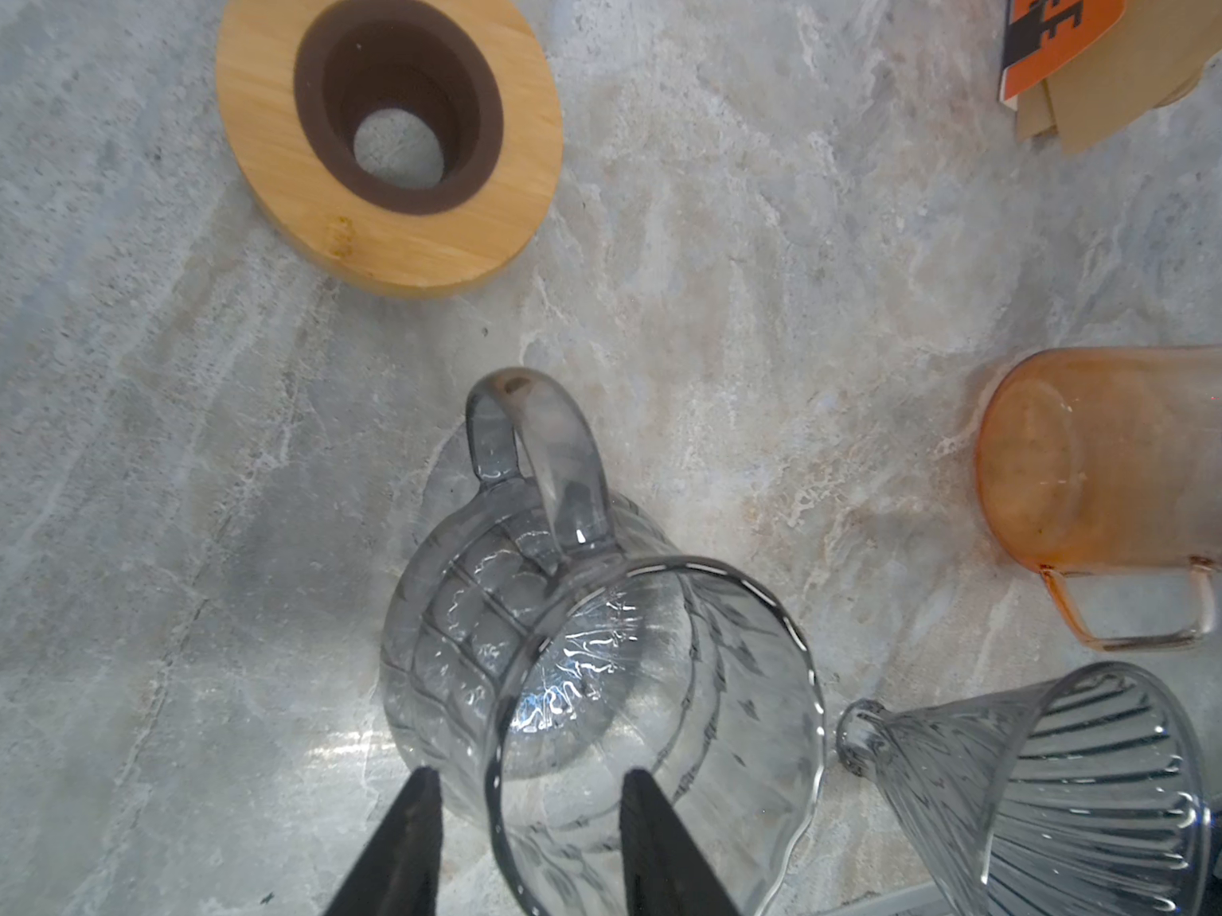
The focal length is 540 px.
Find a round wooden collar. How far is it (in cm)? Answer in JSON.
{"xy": [312, 61], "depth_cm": 15.1}
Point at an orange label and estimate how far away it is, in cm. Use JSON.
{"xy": [1071, 31], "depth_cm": 24.6}
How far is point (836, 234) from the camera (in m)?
0.240
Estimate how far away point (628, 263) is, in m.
0.210
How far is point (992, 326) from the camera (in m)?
0.269
